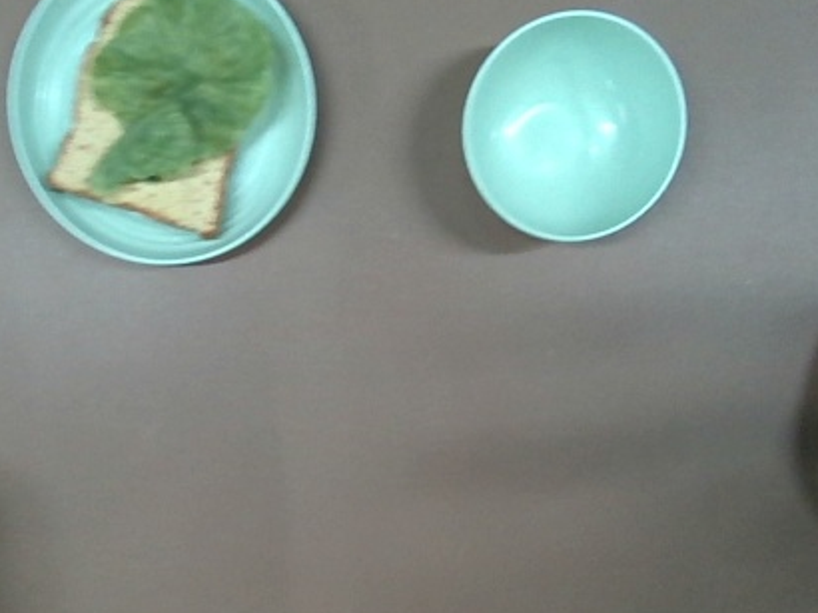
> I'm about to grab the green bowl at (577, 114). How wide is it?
around 13.4 centimetres
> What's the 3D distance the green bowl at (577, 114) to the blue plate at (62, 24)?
around 34.1 centimetres
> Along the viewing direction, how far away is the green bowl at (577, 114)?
around 50.4 centimetres
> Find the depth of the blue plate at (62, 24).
around 49.8 centimetres
